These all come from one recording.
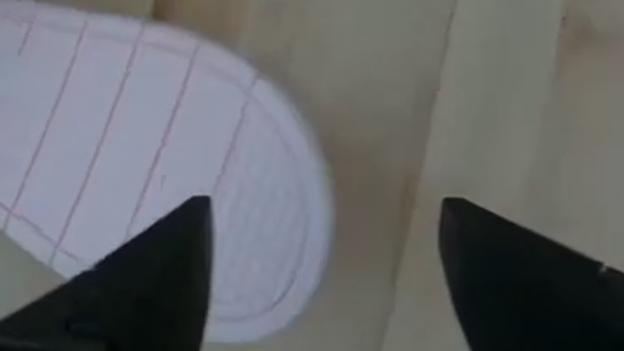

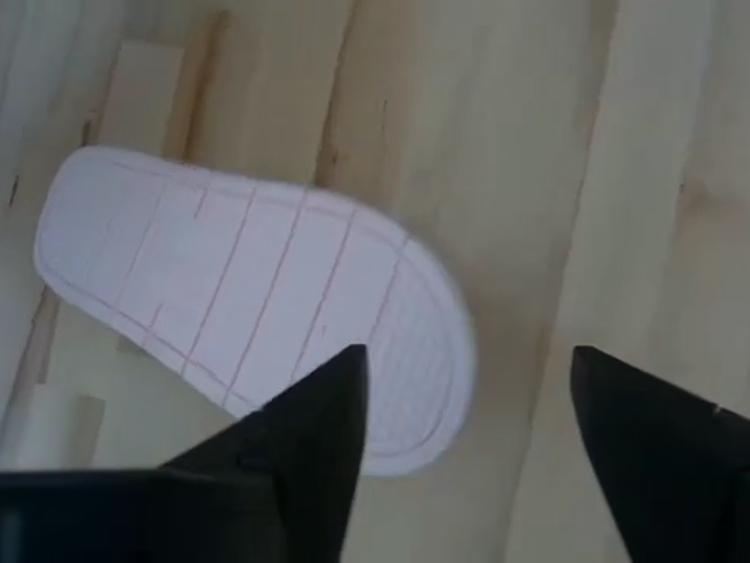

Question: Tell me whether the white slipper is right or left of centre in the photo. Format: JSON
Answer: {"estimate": "left"}

